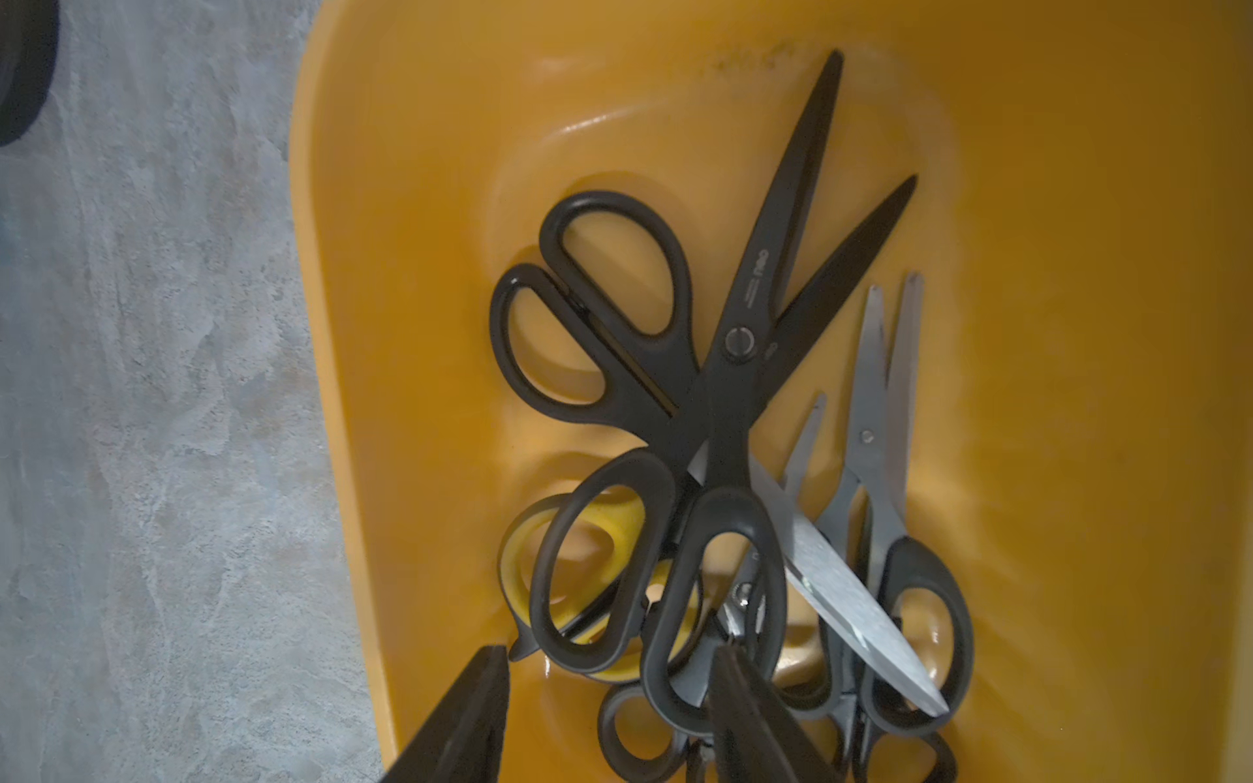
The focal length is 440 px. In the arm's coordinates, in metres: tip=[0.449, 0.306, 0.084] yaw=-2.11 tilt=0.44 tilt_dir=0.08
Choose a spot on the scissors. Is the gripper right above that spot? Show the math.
Scissors: pixel (763, 344)
Going straight down, the gripper lands at: (639, 591)
Offset right in the image ≈ 0.032 m
Offset up in the image ≈ 0.066 m
Image right, in the arm's axes = (cos(yaw), sin(yaw)) = (cos(-2.11), sin(-2.11)) = (-0.513, -0.858)
Image up, in the arm's axes = (-sin(yaw), cos(yaw)) = (0.858, -0.513)
Move = offset right × image right + offset up × image up = 0.032 × (-0.513, -0.858) + 0.066 × (0.858, -0.513) = (0.040, -0.061) m
New position = tip + move = (0.449, 0.306) + (0.040, -0.061) = (0.489, 0.245) m
Distance to move = √(0.040² + (-0.061)²) = 0.073 m
Lined up (within 0.02 m)? 0.073 ≥ 0.02, so no
